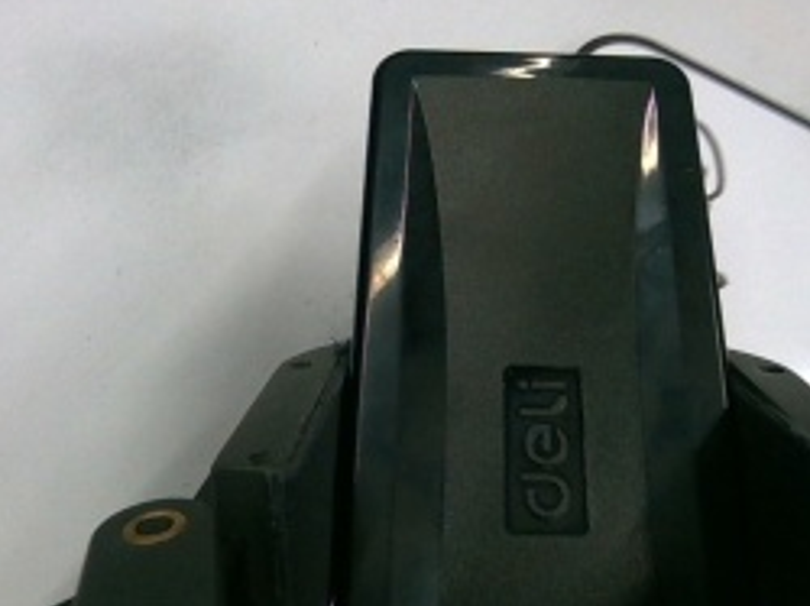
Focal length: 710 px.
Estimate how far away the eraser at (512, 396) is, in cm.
8.3
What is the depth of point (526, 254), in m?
0.086
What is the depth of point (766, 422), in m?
0.076
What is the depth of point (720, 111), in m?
0.206
